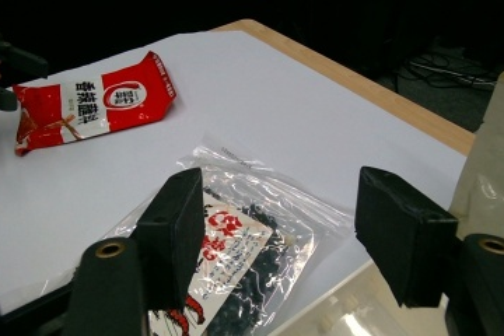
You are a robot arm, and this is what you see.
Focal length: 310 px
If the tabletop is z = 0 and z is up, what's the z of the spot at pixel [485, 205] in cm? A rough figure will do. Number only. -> 8
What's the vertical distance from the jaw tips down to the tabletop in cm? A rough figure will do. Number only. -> 18
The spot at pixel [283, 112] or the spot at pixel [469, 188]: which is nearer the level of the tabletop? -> spot at pixel [283, 112]
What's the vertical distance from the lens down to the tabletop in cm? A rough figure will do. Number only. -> 26
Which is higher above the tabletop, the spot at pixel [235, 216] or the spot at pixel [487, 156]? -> spot at pixel [487, 156]
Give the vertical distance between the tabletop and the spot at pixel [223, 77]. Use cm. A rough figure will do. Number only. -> 0
